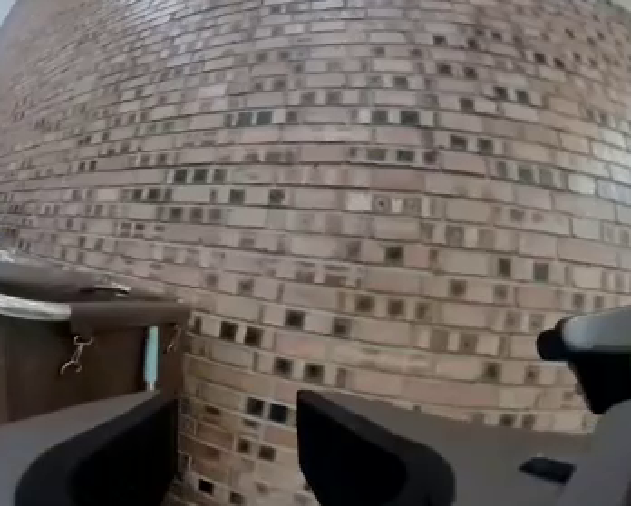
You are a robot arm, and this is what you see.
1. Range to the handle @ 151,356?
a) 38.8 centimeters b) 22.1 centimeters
a
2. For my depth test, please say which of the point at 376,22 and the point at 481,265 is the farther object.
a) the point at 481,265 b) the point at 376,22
b
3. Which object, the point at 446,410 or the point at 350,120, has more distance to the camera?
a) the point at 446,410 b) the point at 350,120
b
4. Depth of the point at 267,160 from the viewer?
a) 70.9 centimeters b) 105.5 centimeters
a
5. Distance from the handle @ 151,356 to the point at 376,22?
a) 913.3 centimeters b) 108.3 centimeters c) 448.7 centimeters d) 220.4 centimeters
b
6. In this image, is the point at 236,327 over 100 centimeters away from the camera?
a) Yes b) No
b
